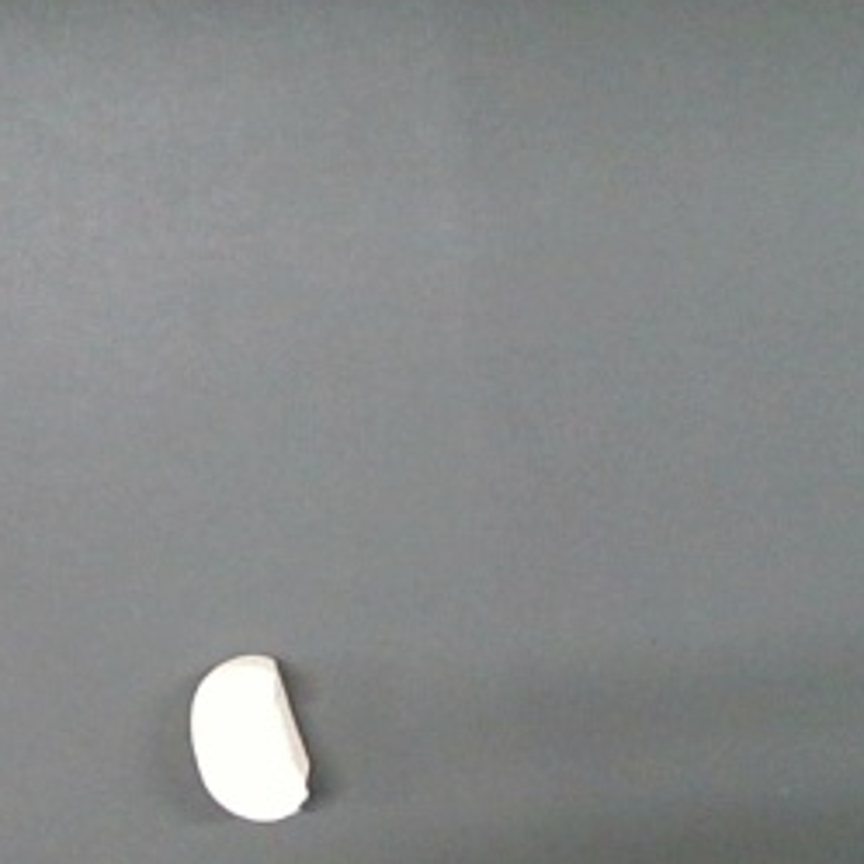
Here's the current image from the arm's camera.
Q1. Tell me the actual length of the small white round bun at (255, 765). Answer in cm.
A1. Around 6.5 cm

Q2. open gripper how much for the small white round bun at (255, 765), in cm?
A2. Around 4.3 cm

